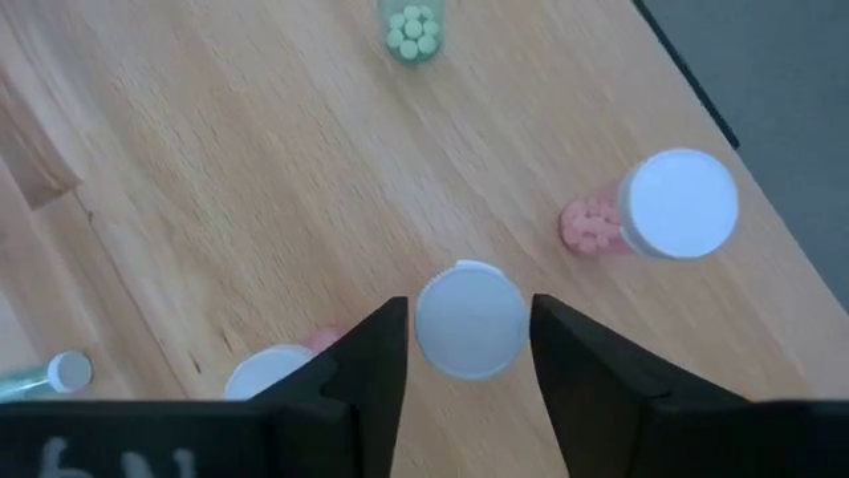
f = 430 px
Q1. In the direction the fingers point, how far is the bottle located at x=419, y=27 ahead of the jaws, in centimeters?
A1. 8.0cm

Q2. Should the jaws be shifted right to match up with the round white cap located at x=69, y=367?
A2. No

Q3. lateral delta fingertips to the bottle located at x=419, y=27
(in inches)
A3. Left: 0.6in

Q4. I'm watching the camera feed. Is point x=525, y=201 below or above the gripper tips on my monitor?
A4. Above

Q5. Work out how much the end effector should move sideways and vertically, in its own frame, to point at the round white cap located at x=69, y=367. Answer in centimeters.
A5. Left: 25.2cm; down: 12.2cm

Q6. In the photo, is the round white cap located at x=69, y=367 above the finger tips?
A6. No

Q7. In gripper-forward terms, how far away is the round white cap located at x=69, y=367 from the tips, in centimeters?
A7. 13.9cm

